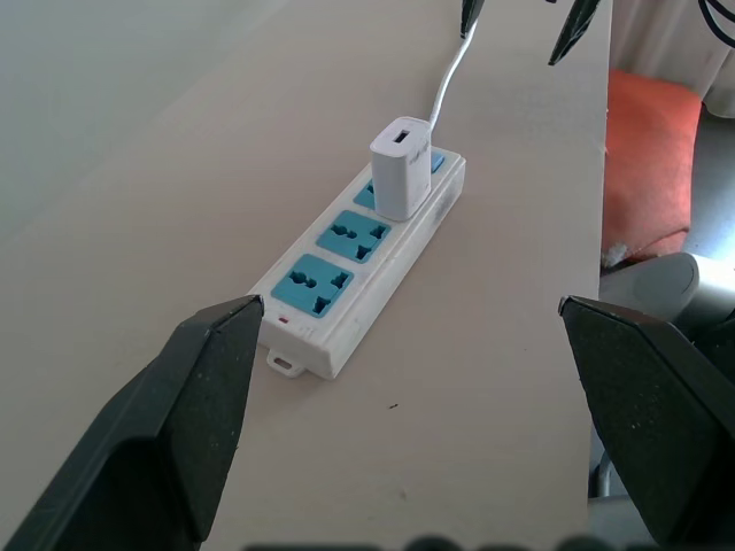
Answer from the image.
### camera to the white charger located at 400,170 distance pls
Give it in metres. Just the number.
0.246

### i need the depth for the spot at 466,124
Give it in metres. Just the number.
0.391

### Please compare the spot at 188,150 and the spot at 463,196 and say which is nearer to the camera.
spot at 463,196

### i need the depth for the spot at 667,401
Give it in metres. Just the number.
0.067

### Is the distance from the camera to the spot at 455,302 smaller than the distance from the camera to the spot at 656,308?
yes

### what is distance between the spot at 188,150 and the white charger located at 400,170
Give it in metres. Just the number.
0.227

